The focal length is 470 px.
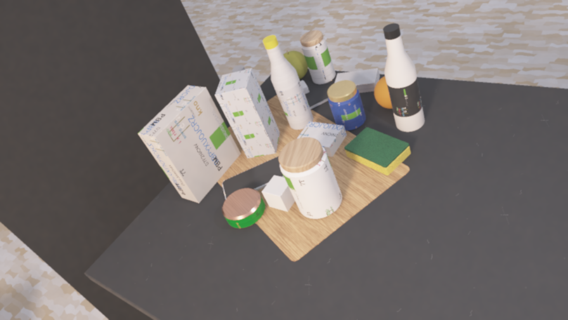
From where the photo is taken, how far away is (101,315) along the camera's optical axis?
1912 millimetres

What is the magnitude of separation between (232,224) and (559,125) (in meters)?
0.648

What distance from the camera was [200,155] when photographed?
103.0cm

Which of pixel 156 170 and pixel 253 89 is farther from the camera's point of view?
pixel 156 170

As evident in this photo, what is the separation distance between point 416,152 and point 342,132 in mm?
170

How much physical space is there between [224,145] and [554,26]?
1.998m

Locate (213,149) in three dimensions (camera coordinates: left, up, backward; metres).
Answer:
(0.159, 0.024, -1.059)

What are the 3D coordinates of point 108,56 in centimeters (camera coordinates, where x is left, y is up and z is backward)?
(48.4, 28.4, -129.7)

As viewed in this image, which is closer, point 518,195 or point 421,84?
point 518,195

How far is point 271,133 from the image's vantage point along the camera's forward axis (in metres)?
1.083

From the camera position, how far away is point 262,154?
3.603 feet

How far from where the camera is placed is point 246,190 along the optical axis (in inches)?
38.48

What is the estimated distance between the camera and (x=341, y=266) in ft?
2.655

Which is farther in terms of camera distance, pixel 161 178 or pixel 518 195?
pixel 161 178

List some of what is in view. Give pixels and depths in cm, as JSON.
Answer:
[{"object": "bottle", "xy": [402, 82], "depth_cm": 91.8}, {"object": "sponge", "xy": [378, 150], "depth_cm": 94.4}, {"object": "phone", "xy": [253, 177], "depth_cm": 104.3}, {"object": "box", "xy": [361, 79], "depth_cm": 115.4}]

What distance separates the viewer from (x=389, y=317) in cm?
71.4

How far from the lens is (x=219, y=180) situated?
1.090 m

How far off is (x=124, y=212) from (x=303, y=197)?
776 millimetres
